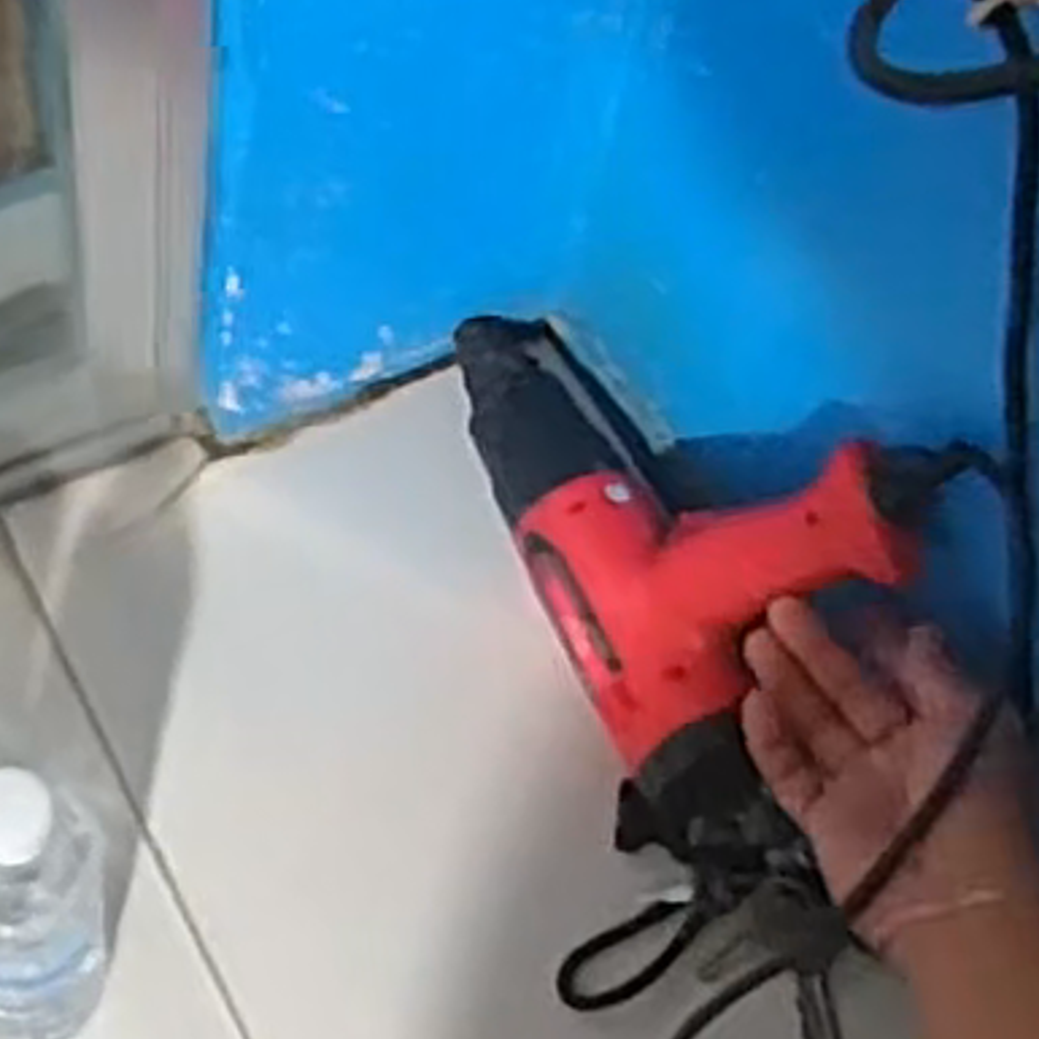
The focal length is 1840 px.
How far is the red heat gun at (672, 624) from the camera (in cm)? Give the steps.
Endpoints: (455, 330), (932, 490)
Actual size ≈ 22.9 cm
Apparent size = √((932 - 455)² + (490 - 330)²) = 503 px
Distance from the camera = focal length · actual size / apparent size = 1840 · 22.9 / 503 = 83.8 cm
